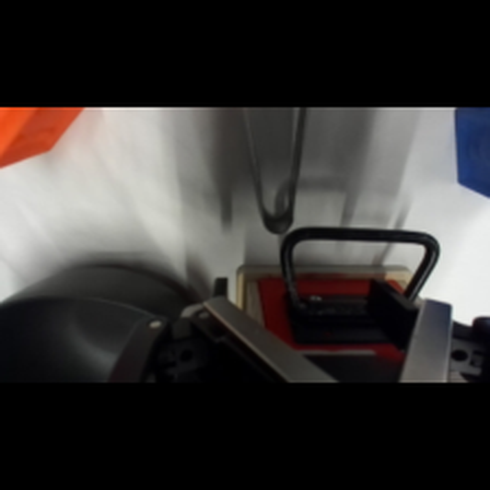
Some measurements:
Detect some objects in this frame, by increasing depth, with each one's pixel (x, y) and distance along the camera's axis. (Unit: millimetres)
1. orange plastic object: [25, 132], 132 mm
2. blue plastic object: [471, 123], 167 mm
3. red board: [272, 292], 208 mm

